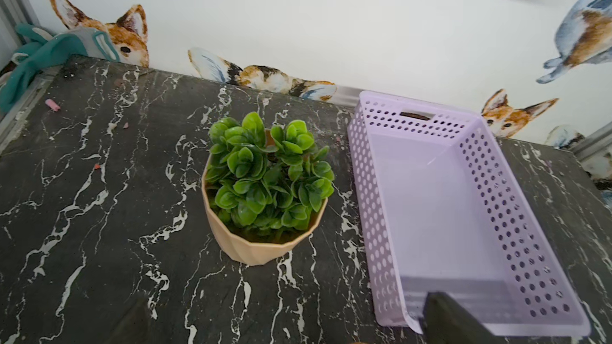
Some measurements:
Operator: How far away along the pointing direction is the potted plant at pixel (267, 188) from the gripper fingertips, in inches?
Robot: Estimated 6.5 inches.
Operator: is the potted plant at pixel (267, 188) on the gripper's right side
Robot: nope
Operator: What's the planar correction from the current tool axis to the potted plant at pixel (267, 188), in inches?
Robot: It's 0.9 inches to the left and 2.7 inches down.
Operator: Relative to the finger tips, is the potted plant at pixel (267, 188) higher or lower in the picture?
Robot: The potted plant at pixel (267, 188) is higher in the picture.
